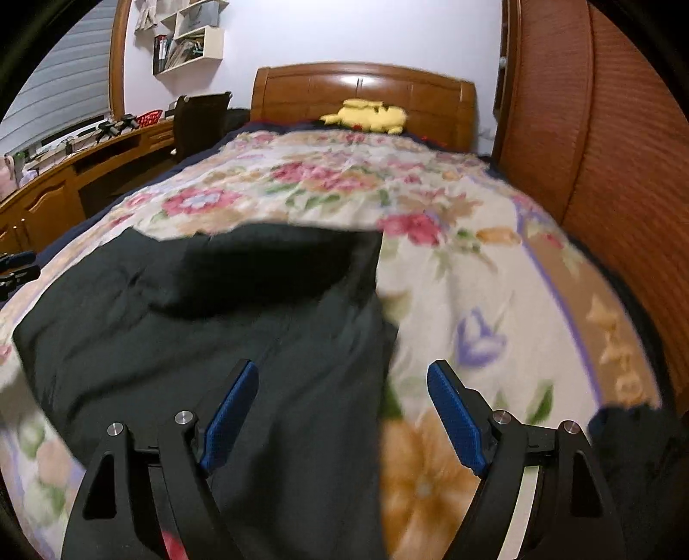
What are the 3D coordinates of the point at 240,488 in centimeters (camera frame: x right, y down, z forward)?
(-5.8, 11.9, 12.6)

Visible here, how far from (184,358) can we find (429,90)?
72.15 inches

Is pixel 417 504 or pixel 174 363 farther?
pixel 174 363

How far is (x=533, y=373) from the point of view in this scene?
0.208 metres

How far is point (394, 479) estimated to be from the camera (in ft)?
0.478

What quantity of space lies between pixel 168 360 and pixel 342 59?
1867 millimetres

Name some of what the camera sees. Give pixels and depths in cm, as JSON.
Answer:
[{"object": "blanket", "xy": [495, 280], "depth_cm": 31.3}]

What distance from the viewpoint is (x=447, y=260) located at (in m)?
0.343

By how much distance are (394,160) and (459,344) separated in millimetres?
776

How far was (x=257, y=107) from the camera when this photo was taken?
4.795 feet

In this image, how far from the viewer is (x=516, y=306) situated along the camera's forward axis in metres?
0.277

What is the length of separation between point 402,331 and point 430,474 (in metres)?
0.136

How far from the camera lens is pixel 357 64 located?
1264 millimetres

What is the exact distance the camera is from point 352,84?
1335 millimetres

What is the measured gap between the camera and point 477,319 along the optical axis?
265 mm

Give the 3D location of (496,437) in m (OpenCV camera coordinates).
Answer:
(0.046, 0.043, 0.062)

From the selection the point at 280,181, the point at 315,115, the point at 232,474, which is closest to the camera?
the point at 232,474
